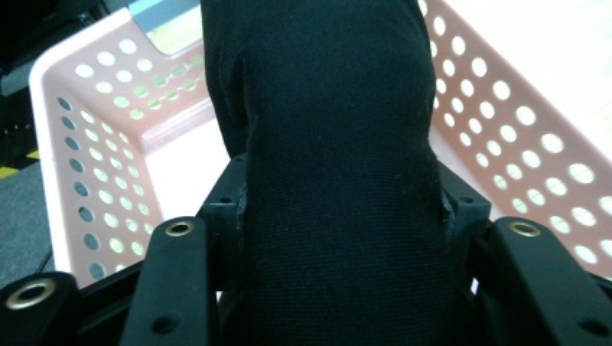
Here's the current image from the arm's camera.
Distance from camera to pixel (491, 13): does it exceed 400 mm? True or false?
false

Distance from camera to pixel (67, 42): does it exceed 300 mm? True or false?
false

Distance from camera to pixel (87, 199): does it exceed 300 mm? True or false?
false

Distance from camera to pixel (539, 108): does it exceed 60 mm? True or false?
true

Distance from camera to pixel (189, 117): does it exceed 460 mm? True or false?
false

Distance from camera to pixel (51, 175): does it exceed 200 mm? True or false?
false

